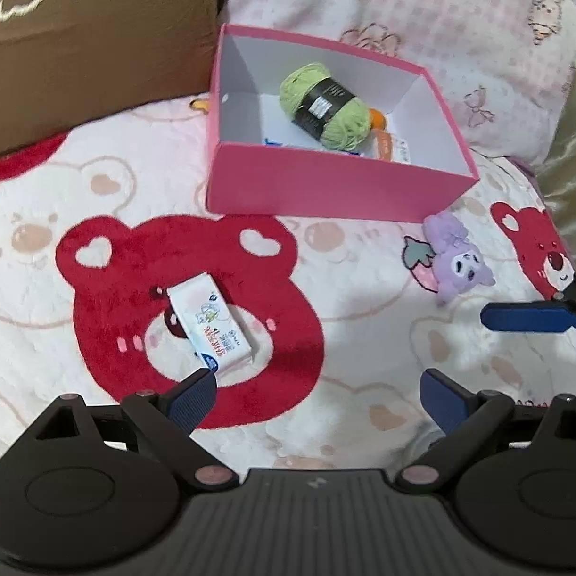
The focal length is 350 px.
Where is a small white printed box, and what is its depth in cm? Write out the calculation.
Position in the image: (212, 325)
Edge pixels: (184, 281), (233, 368)
Size in the image = √((233 - 184)² + (368 - 281)²) = 100 px
True size ≈ 8.6 cm
Distance from the camera = focal length × true size / size in the image = 350 × 8.6 / 100 = 30.1 cm
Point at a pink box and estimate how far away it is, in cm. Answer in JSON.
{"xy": [339, 189], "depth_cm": 33.7}
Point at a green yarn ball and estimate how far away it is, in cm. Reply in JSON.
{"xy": [325, 106], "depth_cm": 37.4}
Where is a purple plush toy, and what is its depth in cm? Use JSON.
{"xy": [457, 264], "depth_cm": 38.9}
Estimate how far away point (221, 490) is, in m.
0.057
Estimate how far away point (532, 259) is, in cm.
49.0
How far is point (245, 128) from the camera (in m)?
0.398
